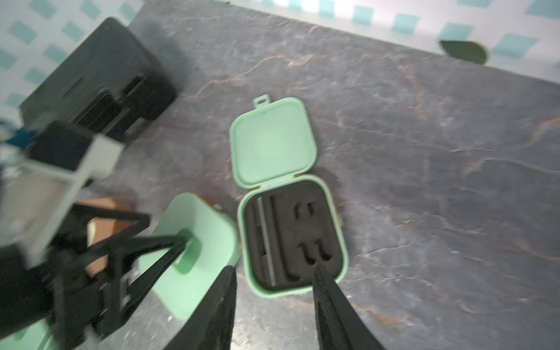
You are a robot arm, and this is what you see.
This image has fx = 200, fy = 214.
[request] Based on this photo, what's the distance between the open mint-green case at column 290, row 234 and pixel column 268, row 208? [millimeters]
[reply] around 39 millimetres
[request] Looking at this photo, what's the depth of the open mint-green case at column 290, row 234? [millimeters]
[reply] around 226 millimetres
[request] Tell me how far into the scene pixel column 381, row 216 sits, measured from the camera. [millimeters]
[reply] around 214 millimetres
